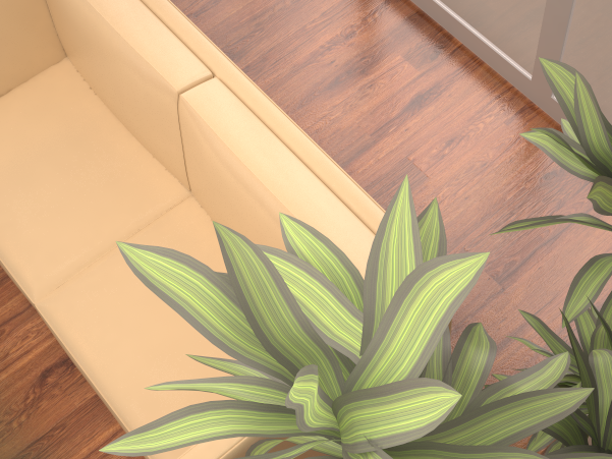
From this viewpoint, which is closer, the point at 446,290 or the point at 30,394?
the point at 446,290

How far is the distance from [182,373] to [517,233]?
1294 millimetres

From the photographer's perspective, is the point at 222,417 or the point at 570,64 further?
the point at 570,64

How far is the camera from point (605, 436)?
5.54 ft

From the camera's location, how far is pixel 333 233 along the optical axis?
2245 millimetres

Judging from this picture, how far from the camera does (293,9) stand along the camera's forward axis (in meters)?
3.72

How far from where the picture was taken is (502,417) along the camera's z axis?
100cm

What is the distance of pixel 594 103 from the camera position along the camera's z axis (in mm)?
1579

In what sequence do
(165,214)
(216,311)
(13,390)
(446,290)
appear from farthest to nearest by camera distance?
(13,390)
(165,214)
(216,311)
(446,290)

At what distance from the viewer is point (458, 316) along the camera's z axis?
2.99 metres

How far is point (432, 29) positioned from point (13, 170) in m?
1.70

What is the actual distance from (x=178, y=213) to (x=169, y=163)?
0.52ft

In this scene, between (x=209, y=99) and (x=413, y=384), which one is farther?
(x=209, y=99)

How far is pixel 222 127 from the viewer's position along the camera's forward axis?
95.8 inches

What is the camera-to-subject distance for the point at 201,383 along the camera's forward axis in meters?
1.23

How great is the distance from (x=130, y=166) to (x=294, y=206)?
0.84m

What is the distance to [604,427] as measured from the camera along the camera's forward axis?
1749mm

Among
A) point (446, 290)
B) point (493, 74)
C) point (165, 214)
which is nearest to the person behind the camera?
point (446, 290)

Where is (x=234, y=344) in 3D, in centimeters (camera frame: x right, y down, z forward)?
(-8, 13, 101)

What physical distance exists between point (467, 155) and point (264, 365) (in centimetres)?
240

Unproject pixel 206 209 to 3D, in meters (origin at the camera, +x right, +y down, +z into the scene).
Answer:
(-0.30, -0.06, 2.78)

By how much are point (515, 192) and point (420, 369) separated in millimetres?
2429

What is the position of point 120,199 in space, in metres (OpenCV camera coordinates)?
(-0.58, -0.09, 2.87)
